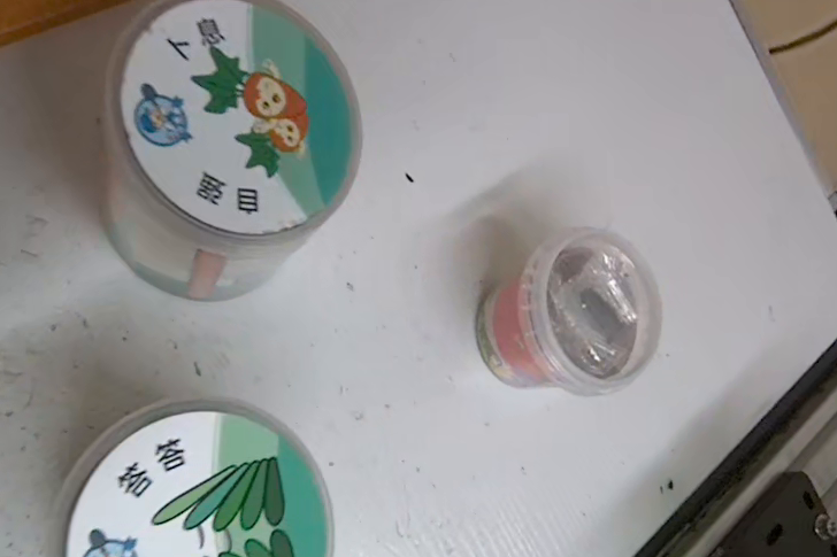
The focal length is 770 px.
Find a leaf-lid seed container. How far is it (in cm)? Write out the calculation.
Pixel: (196, 548)
Edge pixels: (62, 547), (332, 547)
Size in pixels = 332 - 62 = 270 px
Real size: about 7.7 cm
Distance from the camera = focal length * real size / size in pixels = 770 * 7.7 / 270 = 22.0 cm
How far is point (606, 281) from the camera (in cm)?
33.8
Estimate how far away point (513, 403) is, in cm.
38.2
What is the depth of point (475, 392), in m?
0.37
